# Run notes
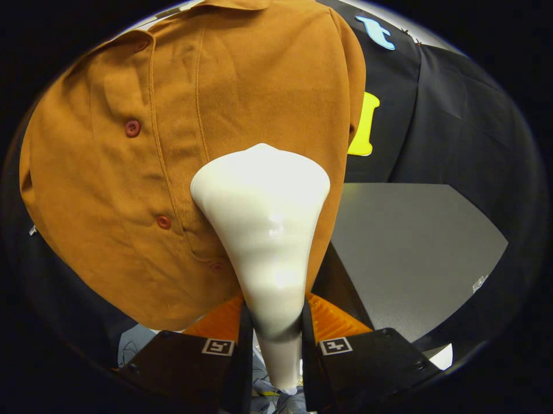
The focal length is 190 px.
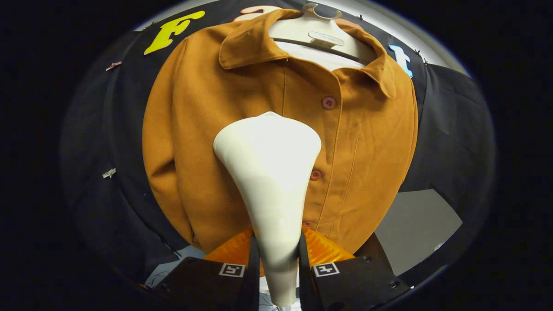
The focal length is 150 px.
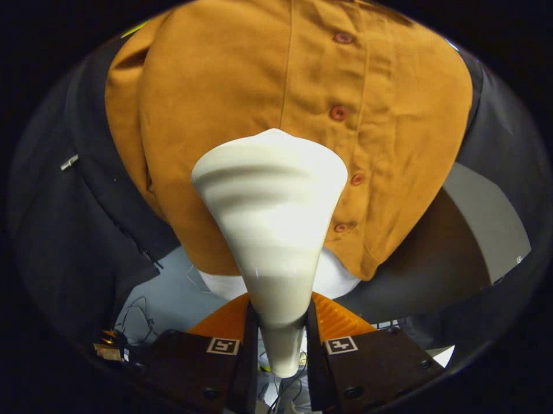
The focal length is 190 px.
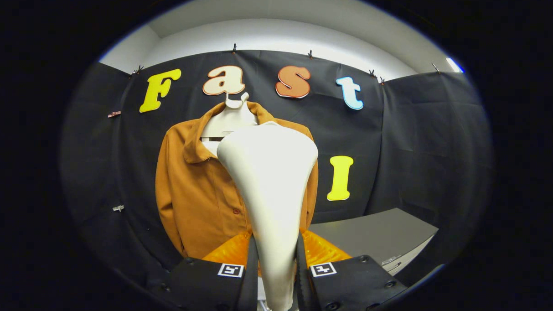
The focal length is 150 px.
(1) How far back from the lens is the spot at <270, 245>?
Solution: 96 millimetres.
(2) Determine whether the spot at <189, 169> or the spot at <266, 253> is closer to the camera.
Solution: The spot at <266, 253>.
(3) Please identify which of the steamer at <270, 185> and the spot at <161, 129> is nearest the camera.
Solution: The steamer at <270, 185>.
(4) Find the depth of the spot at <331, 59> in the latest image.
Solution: 818 millimetres.
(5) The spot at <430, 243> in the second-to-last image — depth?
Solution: 198 millimetres.
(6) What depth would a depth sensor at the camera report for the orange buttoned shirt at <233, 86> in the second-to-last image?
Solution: 120 millimetres.
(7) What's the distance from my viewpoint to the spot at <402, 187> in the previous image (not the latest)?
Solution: 180 millimetres.
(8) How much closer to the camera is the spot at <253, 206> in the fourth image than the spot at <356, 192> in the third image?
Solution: 78 millimetres.
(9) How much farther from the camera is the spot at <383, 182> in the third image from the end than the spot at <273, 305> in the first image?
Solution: 86 millimetres.
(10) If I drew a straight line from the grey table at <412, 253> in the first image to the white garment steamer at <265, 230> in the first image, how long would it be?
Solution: 205 millimetres.
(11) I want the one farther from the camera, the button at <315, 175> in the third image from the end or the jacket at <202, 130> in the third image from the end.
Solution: The button.
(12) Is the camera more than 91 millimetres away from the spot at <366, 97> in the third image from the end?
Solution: Yes.
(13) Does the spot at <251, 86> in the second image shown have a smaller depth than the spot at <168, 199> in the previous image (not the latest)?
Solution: Yes.
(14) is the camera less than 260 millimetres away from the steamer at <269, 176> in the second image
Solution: Yes.
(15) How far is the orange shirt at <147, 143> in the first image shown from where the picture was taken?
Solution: 111 millimetres.
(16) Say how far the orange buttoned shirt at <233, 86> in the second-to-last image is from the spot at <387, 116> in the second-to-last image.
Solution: 139 millimetres.
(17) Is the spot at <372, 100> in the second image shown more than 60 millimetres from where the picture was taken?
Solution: Yes.
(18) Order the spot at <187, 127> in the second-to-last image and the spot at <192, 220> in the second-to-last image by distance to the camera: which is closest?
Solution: The spot at <187, 127> in the second-to-last image.
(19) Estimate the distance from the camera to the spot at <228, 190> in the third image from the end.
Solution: 164 millimetres.
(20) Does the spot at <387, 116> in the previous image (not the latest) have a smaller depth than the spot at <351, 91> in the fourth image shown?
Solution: Yes.
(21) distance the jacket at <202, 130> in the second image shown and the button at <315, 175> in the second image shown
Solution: 139 millimetres.
